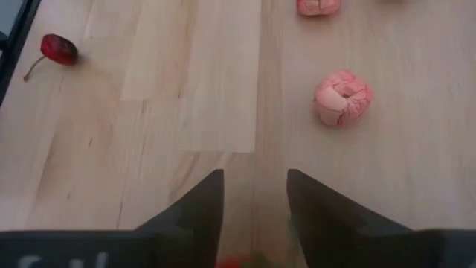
Q: Teleop check: in the wrist view, should I jog up or down to line up with the stem at (27, 75), and how far (millimeters)?
A: up 34 mm
Q: Work out how far the gripper fingertips are from the red strawberry at (58, 49). (Unit: millimeters)
A: 164 mm
Q: Can you see if the stem at (27, 75) is left of the fingertips?
A: yes
Q: Depth to the stem at (27, 75), please. (Unit: millimeters)
A: 188 mm
